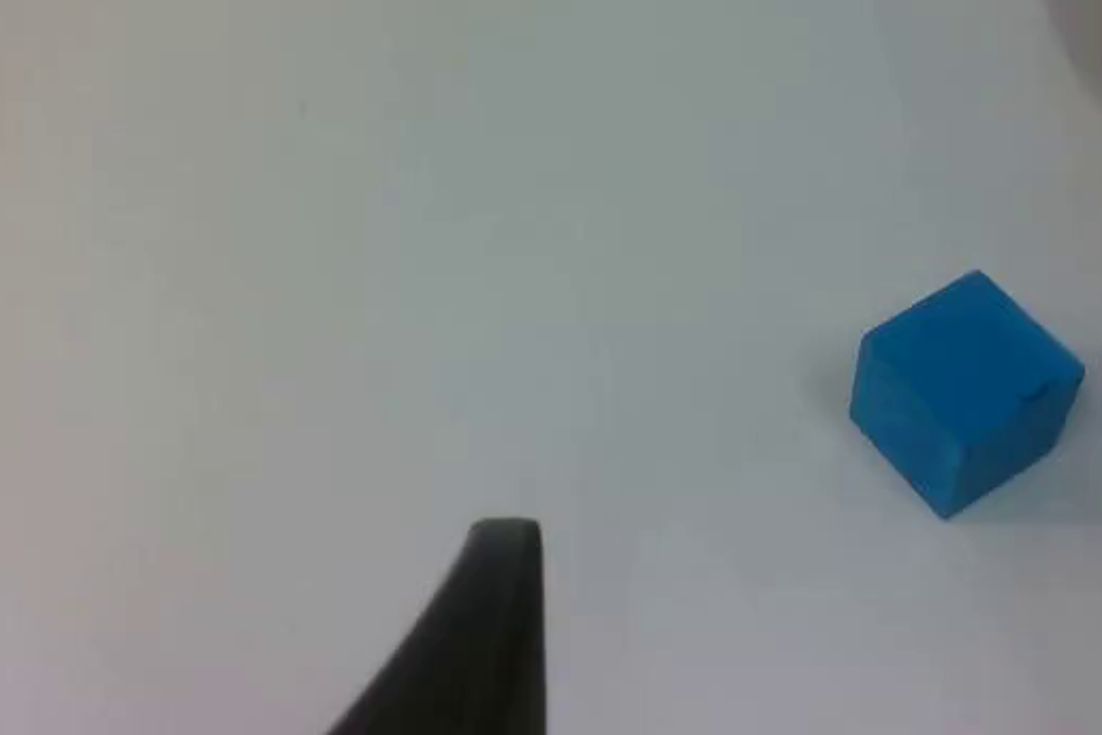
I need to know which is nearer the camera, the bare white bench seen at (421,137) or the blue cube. The blue cube.
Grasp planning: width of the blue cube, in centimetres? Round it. Approx. 7cm.
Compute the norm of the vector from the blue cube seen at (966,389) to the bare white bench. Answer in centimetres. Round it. Approx. 26cm.
